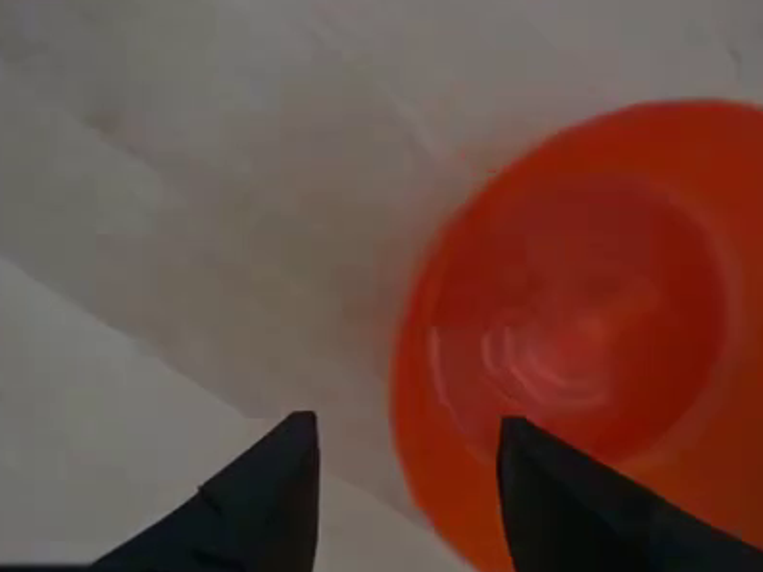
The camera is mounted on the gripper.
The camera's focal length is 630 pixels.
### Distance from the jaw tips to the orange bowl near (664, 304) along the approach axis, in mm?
78mm

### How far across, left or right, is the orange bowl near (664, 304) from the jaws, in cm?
right 8.2cm

